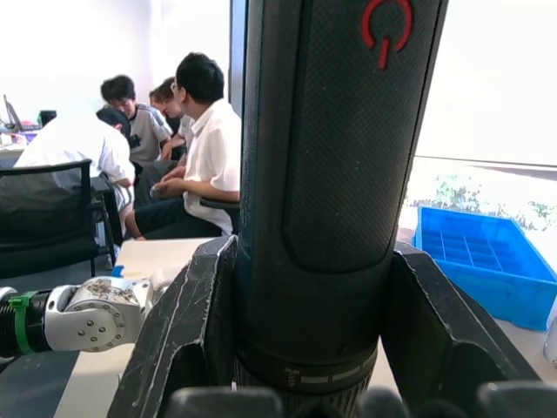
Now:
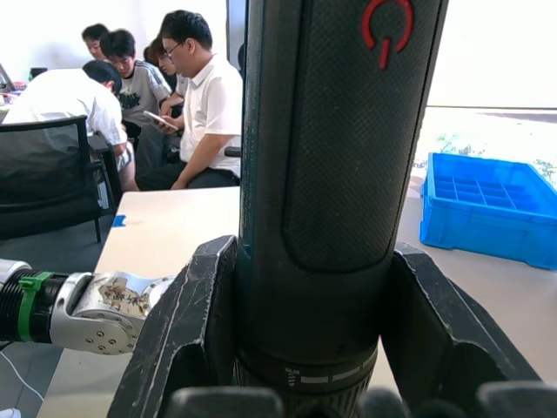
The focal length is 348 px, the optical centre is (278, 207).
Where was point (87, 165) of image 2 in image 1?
[88, 206]
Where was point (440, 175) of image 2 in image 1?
[429, 230]
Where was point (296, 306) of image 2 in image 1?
on the gripper
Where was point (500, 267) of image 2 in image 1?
hidden
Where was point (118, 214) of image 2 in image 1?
[117, 264]
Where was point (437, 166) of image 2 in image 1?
[426, 221]
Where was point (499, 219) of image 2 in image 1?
[483, 278]
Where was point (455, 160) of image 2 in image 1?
[443, 215]
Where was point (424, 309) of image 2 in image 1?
on the gripper
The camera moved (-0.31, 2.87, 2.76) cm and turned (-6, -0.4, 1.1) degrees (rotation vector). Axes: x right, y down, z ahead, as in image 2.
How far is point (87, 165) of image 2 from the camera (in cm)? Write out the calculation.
In image 1: (88, 206)
Lens distortion: small
Corrected for the turn = (88, 206) rotated by (6, 0.4, -1.1) degrees = (90, 173)
Parallax in y = 173 - 165 = 8 px, too small to triangulate
Estimated depth ≈ 132.1 cm
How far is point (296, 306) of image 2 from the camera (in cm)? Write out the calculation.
In image 1: it moves with the camera, so can't triangulate
Estimated depth ≈ 6.9 cm
